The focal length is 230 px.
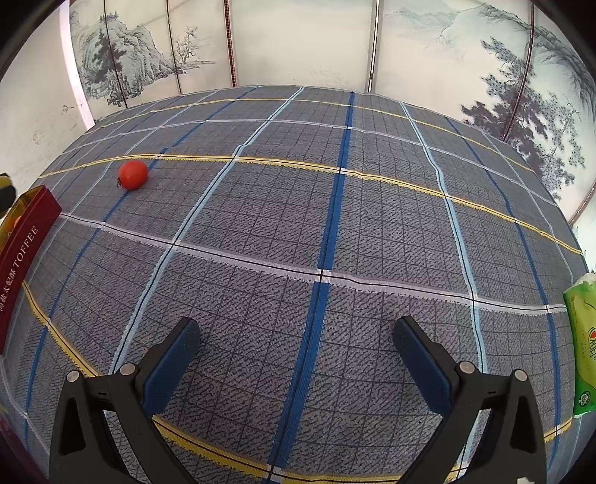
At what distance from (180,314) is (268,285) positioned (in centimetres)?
5.5

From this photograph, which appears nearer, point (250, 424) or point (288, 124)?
point (250, 424)

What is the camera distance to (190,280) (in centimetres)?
13.0

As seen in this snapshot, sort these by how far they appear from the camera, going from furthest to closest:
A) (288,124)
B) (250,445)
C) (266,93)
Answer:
1. (266,93)
2. (288,124)
3. (250,445)

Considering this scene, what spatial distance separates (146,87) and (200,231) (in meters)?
1.417

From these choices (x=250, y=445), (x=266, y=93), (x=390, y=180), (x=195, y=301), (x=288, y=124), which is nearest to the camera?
(x=250, y=445)

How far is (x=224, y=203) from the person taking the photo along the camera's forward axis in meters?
0.171

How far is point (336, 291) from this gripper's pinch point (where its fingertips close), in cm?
2.7

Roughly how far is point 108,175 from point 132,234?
0.163m

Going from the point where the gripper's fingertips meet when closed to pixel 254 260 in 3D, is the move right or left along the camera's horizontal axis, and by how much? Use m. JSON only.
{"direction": "left", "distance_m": 0.027}

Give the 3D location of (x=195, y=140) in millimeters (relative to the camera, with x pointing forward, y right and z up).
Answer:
(245, -129, 144)

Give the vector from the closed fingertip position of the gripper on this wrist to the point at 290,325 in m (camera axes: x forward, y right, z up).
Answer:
(-0.015, -0.004, 0.000)

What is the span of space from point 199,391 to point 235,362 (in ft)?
0.084

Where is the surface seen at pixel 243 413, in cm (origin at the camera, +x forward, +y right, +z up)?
(8.7, -2.5, -7.5)

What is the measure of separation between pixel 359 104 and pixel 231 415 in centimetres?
43.3

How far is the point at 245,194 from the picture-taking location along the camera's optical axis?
17.6cm

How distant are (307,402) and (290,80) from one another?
874 millimetres

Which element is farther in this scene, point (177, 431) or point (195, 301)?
point (195, 301)

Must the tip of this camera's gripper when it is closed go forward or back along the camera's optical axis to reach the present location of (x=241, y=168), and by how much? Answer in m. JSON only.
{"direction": "forward", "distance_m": 0.069}

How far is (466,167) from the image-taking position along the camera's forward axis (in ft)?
0.723

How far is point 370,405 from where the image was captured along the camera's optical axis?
0.088 m

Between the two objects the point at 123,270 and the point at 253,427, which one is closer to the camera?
the point at 253,427

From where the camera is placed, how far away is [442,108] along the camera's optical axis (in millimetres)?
517

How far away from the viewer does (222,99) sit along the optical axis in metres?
0.360

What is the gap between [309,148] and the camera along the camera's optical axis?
21.8 centimetres

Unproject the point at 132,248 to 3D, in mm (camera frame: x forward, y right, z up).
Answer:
(145, -127, 4)

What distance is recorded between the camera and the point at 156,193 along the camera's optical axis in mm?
183
